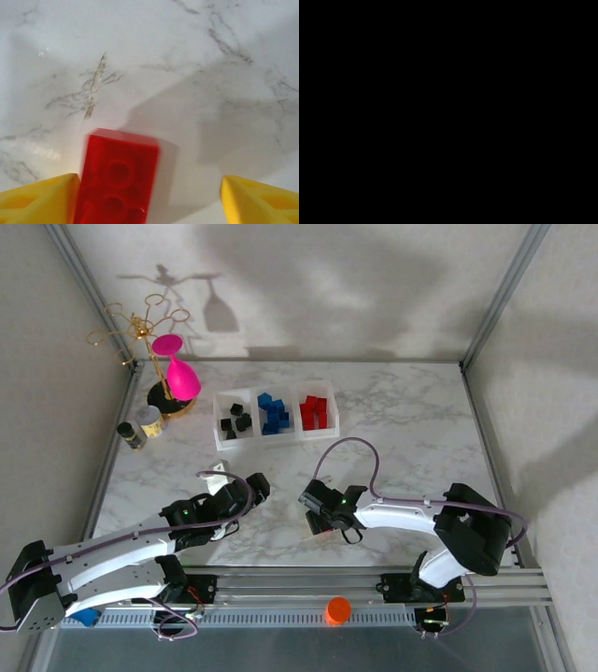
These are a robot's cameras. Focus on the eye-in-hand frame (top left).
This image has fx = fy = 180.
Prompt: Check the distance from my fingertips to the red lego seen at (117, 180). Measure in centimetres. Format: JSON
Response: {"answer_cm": 2.1}

